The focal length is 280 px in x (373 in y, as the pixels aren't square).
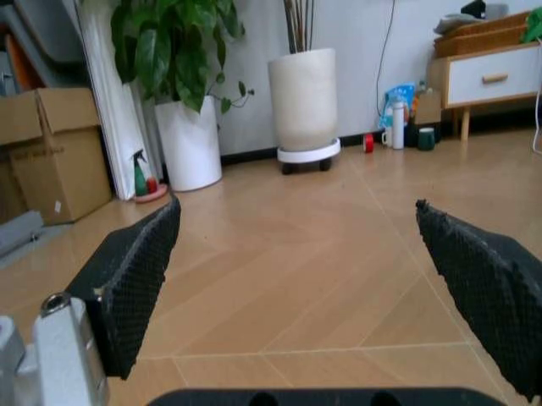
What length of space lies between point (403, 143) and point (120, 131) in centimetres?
178.8

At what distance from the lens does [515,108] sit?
1868 mm

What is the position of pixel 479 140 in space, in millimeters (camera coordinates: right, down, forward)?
(1268, -288, 1651)

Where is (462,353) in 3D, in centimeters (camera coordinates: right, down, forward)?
(37.1, 21.6, 52.5)

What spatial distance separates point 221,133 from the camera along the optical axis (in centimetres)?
215.2

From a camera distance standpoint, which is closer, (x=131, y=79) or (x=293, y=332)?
(x=293, y=332)

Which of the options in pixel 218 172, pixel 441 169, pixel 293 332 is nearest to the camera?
pixel 293 332

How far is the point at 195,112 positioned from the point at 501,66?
178.1 cm

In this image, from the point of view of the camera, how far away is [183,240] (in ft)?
3.727

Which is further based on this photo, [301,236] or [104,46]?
[104,46]

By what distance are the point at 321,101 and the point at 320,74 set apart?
0.111 meters

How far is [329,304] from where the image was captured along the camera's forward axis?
69.0 cm

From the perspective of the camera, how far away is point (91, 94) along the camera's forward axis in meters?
1.685

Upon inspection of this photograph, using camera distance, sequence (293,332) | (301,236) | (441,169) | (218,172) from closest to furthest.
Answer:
(293,332) → (301,236) → (441,169) → (218,172)

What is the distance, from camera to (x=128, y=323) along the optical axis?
8.3cm

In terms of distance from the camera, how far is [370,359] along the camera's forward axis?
0.545 meters

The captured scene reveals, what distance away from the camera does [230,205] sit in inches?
55.22

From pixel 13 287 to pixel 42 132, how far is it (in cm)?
69.0

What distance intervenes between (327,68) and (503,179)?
2.939 feet

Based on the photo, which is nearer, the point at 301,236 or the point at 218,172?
the point at 301,236

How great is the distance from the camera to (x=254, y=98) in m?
2.068

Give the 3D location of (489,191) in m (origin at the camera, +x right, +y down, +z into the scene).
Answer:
(0.860, -0.037, 1.068)

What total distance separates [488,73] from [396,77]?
0.520 m
